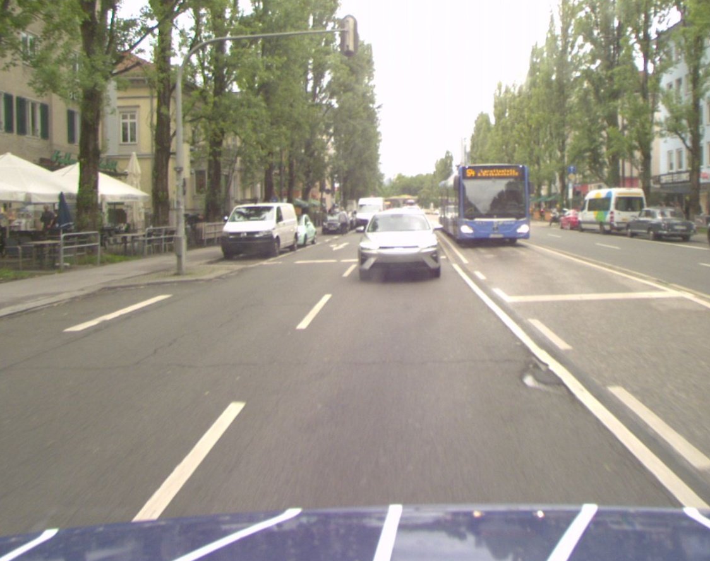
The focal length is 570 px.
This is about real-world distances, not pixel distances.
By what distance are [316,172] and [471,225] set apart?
3253cm

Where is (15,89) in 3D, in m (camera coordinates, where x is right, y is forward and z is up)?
(-14.23, 24.73, 8.16)

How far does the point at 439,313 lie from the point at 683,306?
12.1 feet

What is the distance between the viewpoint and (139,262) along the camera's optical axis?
1986 cm

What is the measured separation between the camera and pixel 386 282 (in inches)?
515

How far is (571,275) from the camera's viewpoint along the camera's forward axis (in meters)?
12.6

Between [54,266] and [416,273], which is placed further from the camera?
[54,266]

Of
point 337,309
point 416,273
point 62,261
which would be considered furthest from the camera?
point 62,261

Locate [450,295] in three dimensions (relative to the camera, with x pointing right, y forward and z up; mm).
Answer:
(1857, 10840, -250)

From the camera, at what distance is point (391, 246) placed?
12.6m

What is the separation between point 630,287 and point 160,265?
1395 cm

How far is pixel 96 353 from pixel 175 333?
3.91 ft

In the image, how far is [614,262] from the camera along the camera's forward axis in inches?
623

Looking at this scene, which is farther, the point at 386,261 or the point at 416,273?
the point at 416,273

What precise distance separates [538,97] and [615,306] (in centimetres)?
6226

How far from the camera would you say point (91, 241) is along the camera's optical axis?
737 inches

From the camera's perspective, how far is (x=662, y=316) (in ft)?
25.7

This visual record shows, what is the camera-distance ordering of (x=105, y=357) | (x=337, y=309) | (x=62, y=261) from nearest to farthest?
(x=105, y=357) → (x=337, y=309) → (x=62, y=261)

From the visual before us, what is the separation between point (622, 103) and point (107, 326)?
38.6 m

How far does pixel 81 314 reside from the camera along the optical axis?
10.5 metres

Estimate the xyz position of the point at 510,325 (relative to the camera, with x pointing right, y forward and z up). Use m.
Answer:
(2.18, 7.91, -0.60)

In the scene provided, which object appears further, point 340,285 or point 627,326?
point 340,285

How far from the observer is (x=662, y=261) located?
1615cm
